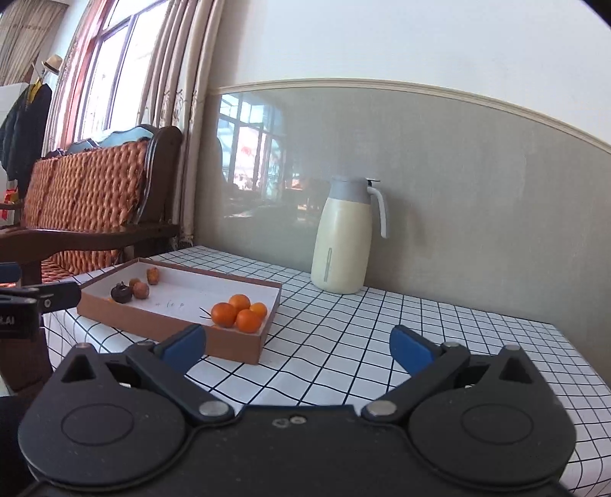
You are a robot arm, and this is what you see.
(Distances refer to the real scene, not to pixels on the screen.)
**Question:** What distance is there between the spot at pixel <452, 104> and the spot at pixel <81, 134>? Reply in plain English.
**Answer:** Around 226.7 centimetres.

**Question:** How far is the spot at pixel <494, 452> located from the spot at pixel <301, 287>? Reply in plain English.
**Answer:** ~64.5 centimetres

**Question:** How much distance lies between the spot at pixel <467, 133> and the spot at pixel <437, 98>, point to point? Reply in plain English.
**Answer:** Around 12.6 centimetres.

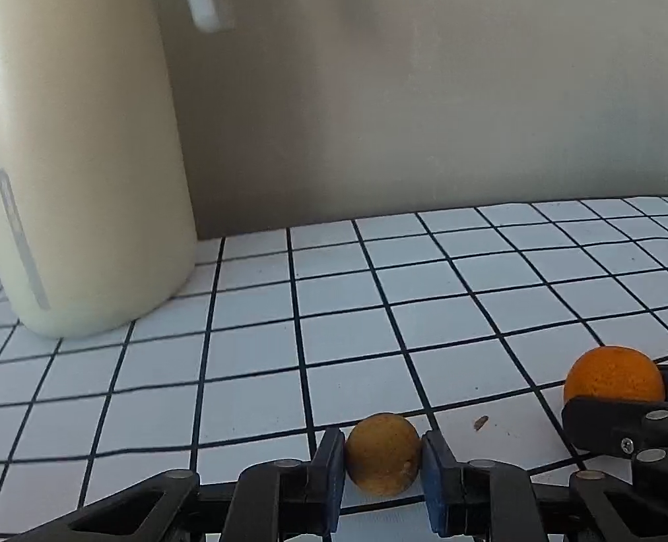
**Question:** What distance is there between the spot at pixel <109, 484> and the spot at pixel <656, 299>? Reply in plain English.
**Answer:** Around 29.0 centimetres.

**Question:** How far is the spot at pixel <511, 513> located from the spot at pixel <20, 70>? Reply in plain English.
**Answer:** ~25.9 centimetres

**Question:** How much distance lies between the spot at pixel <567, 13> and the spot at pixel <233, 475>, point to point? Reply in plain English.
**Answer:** Around 40.0 centimetres.

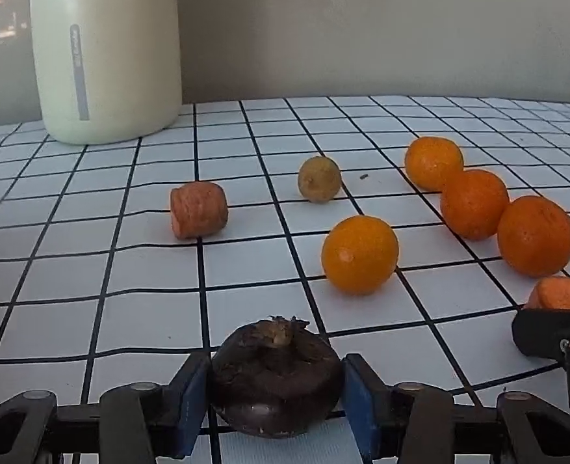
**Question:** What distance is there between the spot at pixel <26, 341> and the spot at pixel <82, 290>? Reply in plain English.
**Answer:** Around 4.0 centimetres.

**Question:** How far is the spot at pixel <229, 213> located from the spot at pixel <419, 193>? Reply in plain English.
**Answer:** ~12.3 centimetres

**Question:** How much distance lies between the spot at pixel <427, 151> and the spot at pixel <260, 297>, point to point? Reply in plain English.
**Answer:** Around 15.4 centimetres.

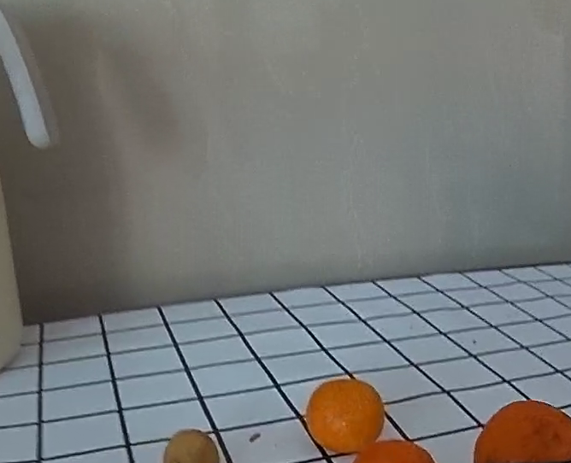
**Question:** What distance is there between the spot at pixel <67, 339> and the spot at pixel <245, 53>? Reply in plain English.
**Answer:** Around 27.3 centimetres.

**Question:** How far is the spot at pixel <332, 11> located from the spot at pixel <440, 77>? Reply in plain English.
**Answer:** ~12.0 centimetres

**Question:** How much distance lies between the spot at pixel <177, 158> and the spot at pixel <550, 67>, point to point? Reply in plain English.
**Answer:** Around 40.2 centimetres.

